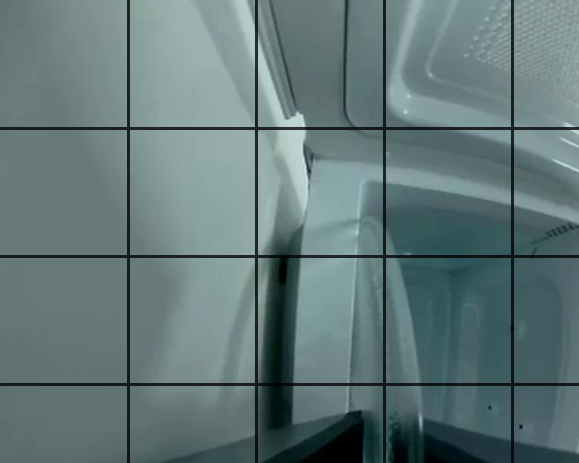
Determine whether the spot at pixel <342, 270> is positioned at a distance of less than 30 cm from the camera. yes
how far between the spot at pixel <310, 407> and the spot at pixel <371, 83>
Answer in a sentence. The distance is about 13.6 cm.
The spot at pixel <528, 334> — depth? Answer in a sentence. The spot at pixel <528, 334> sits about 14.5 cm away.
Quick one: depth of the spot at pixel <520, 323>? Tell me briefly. Roughly 16.1 cm.
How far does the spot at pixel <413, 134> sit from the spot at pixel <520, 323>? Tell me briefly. Looks like 23.1 cm.
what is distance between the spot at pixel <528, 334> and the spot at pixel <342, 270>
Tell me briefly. Best guess: 21.6 cm.
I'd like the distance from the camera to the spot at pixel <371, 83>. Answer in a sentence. I'd say 8.1 cm.
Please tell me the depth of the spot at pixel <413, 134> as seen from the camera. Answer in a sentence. The camera is 9.9 cm from the spot at pixel <413, 134>.
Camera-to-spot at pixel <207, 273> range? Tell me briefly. 8.9 cm from the camera.
